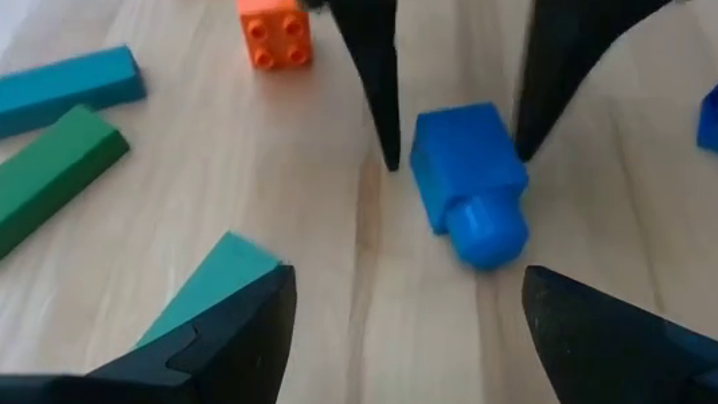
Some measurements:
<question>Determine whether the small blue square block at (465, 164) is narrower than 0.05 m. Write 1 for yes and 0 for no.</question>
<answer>1</answer>
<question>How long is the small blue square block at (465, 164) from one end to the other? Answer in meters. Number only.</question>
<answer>0.062</answer>
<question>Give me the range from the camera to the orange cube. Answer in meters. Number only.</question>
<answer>0.197</answer>
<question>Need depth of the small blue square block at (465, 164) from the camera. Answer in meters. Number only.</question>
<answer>0.159</answer>
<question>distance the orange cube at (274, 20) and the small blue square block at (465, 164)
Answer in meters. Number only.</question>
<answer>0.112</answer>
